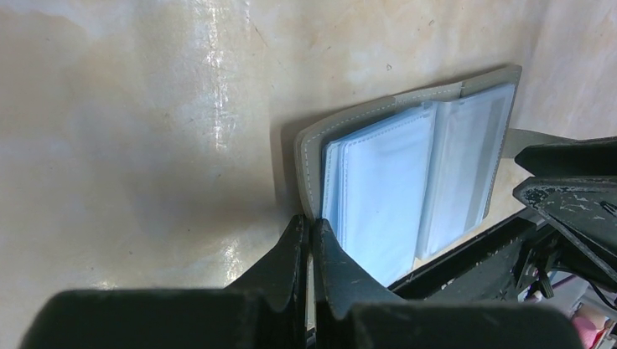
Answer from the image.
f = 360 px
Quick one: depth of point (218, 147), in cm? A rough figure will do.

12

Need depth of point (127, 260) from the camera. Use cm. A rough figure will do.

12

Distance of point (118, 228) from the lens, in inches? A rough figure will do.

4

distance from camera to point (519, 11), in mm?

191

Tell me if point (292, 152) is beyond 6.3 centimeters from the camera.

Yes.

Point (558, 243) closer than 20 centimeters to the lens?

No.

